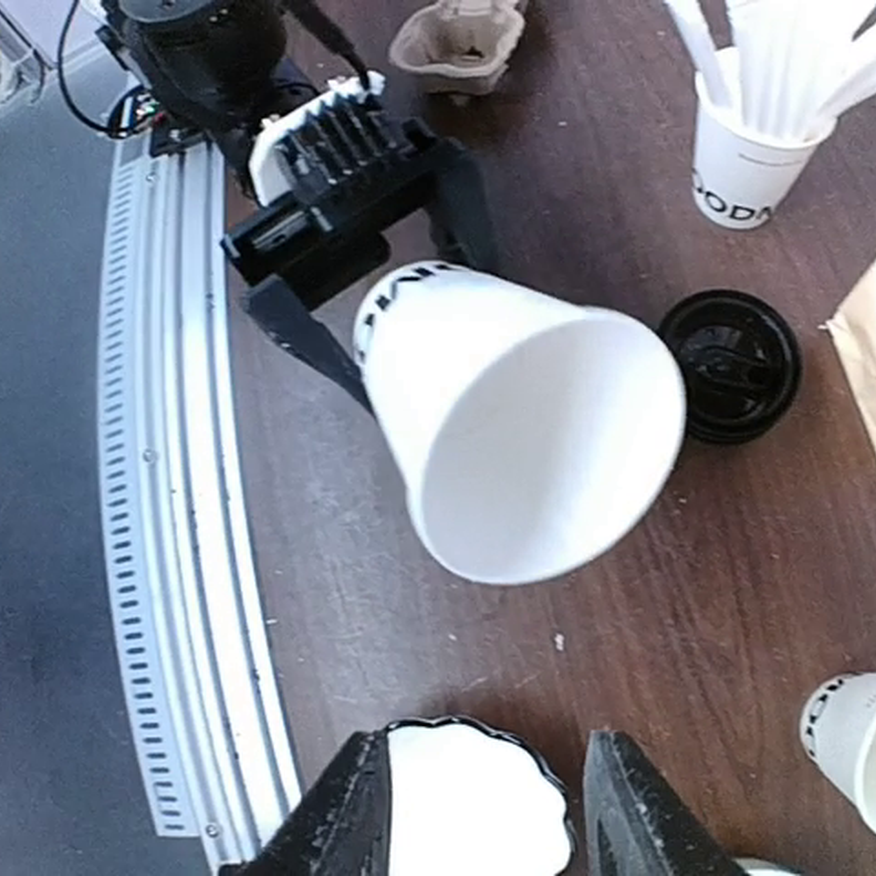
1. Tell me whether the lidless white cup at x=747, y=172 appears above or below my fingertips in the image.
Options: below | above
above
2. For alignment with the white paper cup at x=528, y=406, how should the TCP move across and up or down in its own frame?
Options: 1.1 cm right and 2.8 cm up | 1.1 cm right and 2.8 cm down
1.1 cm right and 2.8 cm up
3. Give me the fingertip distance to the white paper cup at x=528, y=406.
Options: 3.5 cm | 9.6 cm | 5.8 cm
9.6 cm
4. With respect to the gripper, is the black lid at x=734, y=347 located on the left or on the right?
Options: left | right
right
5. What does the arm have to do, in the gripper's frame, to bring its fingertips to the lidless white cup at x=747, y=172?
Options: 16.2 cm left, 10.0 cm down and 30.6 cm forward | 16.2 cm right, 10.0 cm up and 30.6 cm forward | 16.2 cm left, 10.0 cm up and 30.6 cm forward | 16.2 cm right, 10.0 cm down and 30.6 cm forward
16.2 cm right, 10.0 cm up and 30.6 cm forward
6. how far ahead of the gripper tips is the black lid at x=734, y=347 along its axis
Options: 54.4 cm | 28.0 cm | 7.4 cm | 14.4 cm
28.0 cm
